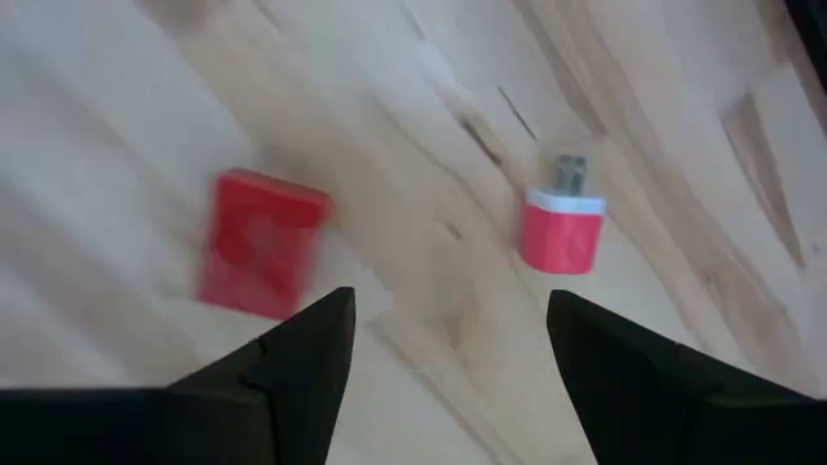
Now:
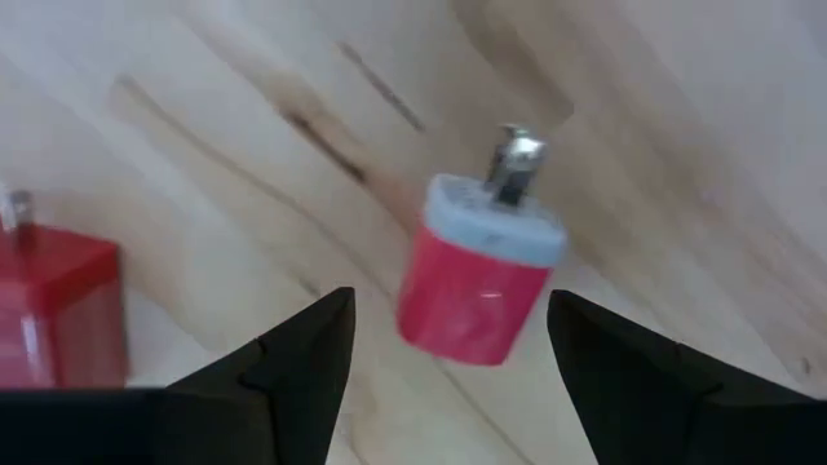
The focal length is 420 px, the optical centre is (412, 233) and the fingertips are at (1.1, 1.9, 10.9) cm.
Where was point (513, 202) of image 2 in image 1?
[577, 188]
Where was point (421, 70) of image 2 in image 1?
[537, 105]
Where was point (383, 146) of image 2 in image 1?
[512, 145]
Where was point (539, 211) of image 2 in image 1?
[590, 191]
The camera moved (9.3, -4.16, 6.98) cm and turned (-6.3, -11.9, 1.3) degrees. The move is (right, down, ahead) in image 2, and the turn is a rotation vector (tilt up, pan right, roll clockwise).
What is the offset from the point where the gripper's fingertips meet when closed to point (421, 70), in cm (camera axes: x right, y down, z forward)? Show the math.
Same point in image 1: (537, 105)
Lens distortion: small
Corrected for the turn = (537, 105) rotated by (6.3, 11.9, -1.3) degrees = (644, 33)
Shift in x = 644 − 421 = 223 px
Pixels from centre = 644 − 412 = 232 px
Depth = (focal length × move right − pixels from centre × move ahead) ÷ shift = (420 × 9.3 − 232 × 6.98) ÷ 223 = (3906 − 1619.36) ÷ 223 = 2286.64 ÷ 223 = 10.3 cm
Right of the camera = (x − centre x) × depth ÷ focal length = (421 − 412) × 10.3 ÷ 420 = 0.2 cm
Down from the camera = (y − centre y) × depth ÷ focal length = (70 − 233) × 10.3 ÷ 420 = -4.0 cm
From the fingertips = (right, down, depth) − fingertips = (0.2, -4.0, 10.3) − (1.1, 1.9, 10.9) = (-0.9, -5.9, -0.6) cm
Is that point where the fingertips would close? no
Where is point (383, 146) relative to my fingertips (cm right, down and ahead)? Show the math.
Same point in image 1: (512, 145)
Lens distortion: small
Corrected for the turn = (512, 145) rotated by (6.3, 11.9, -1.3) degrees = (613, 83)
Shift in x = 613 − 383 = 230 px
Pixels from centre = 613 − 412 = 201 px
Depth = (focal length × move right − pixels from centre × move ahead) ÷ shift = (420 × 9.3 − 201 × 6.98) ÷ 230 = (3906 − 1402.98) ÷ 230 = 2503.02 ÷ 230 = 10.9 cm
Right of the camera = (x − centre x) × depth ÷ focal length = (383 − 412) × 10.9 ÷ 420 = -0.8 cm
Down from the camera = (y − centre y) × depth ÷ focal length = (146 − 233) × 10.9 ÷ 420 = -2.3 cm
From the fingertips = (right, down, depth) − fingertips = (-0.8, -2.3, 10.9) − (1.1, 1.9, 10.9) = (-1.9, -4.2, 0.0) cm
Is that point where the fingertips would close? no
